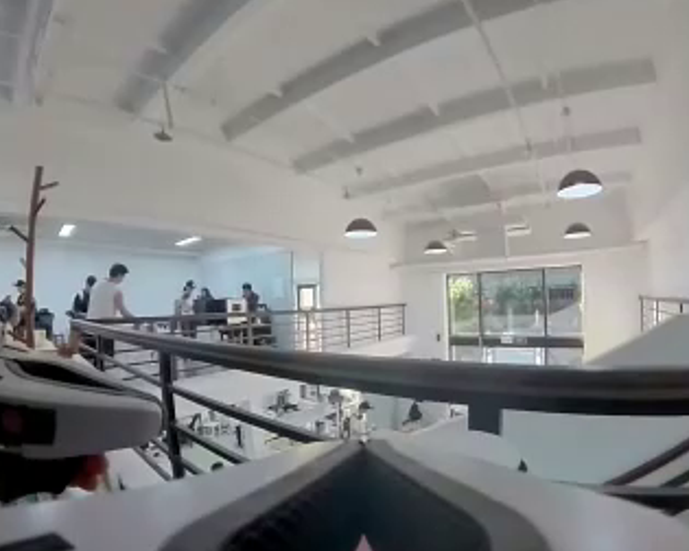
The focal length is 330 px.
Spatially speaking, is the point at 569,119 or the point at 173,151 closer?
the point at 569,119

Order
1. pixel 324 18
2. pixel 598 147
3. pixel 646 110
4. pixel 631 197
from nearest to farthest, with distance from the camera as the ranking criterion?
pixel 324 18 < pixel 646 110 < pixel 598 147 < pixel 631 197

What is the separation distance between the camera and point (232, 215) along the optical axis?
211.01 inches

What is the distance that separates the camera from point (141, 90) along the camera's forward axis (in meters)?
3.251

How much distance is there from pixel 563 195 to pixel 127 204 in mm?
5648

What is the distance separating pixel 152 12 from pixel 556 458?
462.4 centimetres

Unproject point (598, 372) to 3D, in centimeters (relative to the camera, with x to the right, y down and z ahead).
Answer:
(40.9, 15.7, 43.3)

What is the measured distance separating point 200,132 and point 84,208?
1.997m

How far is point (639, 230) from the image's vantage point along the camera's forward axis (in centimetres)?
446.9

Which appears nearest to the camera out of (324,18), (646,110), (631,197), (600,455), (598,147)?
(600,455)

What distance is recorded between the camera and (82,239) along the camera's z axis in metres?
5.049

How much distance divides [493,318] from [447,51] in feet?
14.973

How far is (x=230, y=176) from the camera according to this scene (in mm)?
5278

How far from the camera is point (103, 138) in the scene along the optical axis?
12.803ft

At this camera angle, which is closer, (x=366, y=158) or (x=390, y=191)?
(x=366, y=158)

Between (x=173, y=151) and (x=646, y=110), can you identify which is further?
(x=173, y=151)

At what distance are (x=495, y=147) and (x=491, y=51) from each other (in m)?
3.090

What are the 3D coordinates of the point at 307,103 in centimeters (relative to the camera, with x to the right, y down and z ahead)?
(-50.8, -226.2, 407.3)

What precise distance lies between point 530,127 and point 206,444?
5171mm

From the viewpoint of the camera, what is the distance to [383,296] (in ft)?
21.200

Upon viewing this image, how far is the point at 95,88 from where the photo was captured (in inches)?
120.69

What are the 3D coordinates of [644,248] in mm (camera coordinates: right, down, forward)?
(5169, -511, 4423)

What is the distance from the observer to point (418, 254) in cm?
666.5
